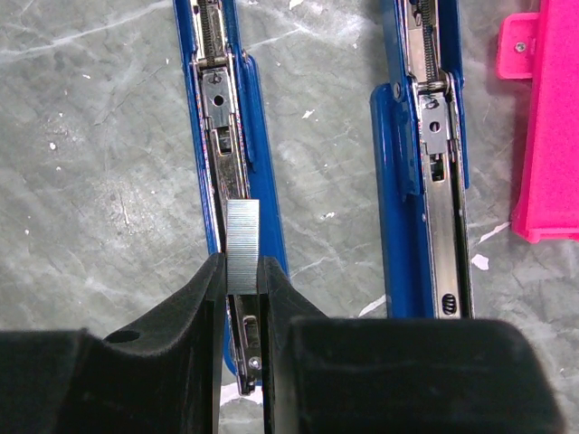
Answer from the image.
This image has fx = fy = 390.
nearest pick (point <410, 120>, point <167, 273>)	point <410, 120>
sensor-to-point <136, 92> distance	0.175 metres
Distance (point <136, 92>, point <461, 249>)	0.156 metres
